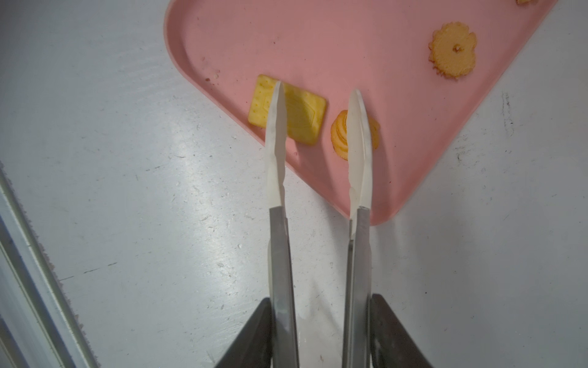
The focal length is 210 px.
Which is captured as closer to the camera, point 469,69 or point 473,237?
point 469,69

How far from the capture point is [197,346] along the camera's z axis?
0.180m

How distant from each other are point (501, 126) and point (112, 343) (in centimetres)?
39.4

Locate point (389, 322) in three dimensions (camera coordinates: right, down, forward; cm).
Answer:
(3.0, 4.5, 7.5)

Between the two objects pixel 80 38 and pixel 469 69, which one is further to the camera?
pixel 469 69

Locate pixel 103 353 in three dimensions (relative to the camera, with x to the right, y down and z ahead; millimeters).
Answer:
(-170, 125, 171)

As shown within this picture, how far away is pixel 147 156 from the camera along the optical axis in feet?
0.537

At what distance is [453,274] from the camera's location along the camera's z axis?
20.4 cm

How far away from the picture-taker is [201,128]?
167 mm

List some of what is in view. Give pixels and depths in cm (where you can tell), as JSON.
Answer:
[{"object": "swirl", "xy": [338, 133], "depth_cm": 16.5}, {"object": "square cracker", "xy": [289, 110]}]

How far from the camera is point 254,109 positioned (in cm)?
16.0

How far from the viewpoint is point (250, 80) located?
16.6cm

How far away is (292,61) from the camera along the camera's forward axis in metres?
0.168

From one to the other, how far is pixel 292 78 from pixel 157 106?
110 mm

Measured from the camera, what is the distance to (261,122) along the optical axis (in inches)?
6.32

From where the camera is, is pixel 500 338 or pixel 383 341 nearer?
pixel 383 341

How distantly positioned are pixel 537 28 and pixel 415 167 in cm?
17.0

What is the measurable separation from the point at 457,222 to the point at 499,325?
118mm
